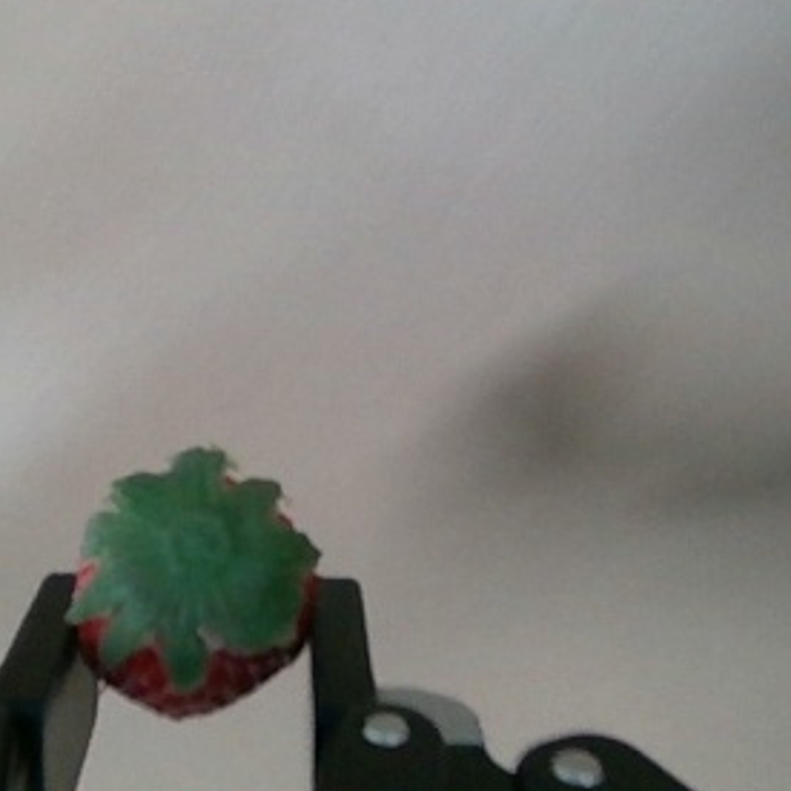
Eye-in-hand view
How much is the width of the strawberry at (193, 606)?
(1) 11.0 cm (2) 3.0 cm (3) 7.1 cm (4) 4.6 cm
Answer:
(2) 3.0 cm
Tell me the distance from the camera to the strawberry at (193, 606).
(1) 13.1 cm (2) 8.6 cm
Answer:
(1) 13.1 cm
